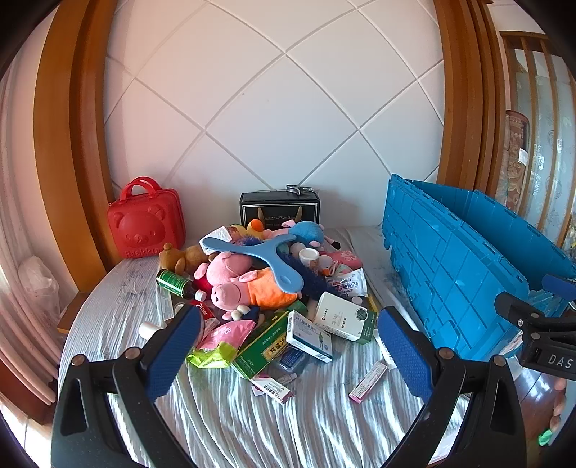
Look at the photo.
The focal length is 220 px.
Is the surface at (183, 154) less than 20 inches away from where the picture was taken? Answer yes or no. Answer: no
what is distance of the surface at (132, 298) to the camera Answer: 21.3 inches
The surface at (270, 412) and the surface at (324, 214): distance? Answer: 29.9 inches
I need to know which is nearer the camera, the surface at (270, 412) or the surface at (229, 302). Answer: the surface at (270, 412)
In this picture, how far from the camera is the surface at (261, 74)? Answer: 24.1 inches
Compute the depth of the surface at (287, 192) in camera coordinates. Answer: 31.6 inches
